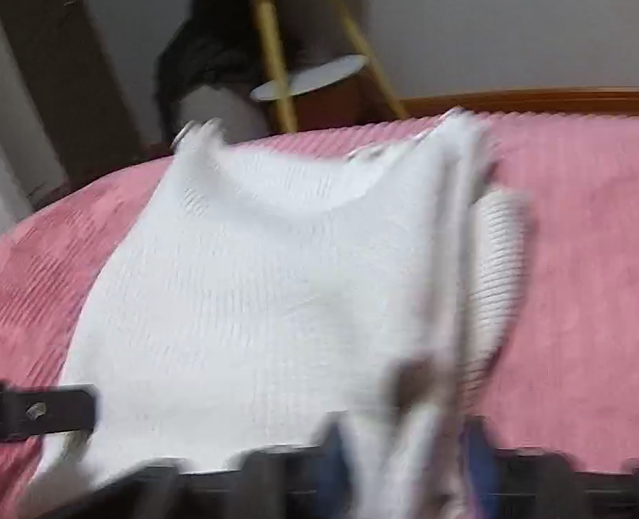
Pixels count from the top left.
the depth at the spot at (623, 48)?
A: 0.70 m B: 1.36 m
B: 1.36 m
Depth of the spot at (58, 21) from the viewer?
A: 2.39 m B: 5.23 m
A: 2.39 m
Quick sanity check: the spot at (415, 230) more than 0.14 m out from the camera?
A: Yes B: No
A: Yes
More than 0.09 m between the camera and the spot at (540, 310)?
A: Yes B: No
A: Yes
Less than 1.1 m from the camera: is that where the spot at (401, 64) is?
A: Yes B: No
B: No
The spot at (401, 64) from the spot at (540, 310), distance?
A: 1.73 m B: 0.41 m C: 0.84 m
A: 1.73 m
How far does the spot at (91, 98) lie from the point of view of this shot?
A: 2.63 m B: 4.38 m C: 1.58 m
A: 2.63 m
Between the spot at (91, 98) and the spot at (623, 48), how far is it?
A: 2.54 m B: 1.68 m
A: 2.54 m
